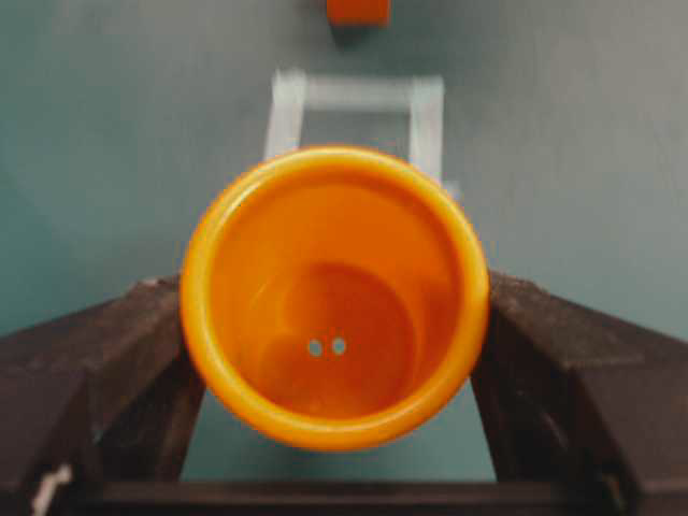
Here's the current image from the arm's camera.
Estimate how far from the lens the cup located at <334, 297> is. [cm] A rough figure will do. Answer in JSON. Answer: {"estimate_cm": 16}
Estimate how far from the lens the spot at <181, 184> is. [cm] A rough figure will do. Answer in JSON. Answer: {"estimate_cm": 23}
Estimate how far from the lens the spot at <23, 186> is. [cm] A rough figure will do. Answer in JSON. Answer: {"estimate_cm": 24}
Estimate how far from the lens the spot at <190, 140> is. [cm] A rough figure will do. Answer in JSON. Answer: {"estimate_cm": 24}
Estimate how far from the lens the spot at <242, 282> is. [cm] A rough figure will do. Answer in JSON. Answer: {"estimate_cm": 15}
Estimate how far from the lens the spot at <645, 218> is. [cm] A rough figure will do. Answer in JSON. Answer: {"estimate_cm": 22}
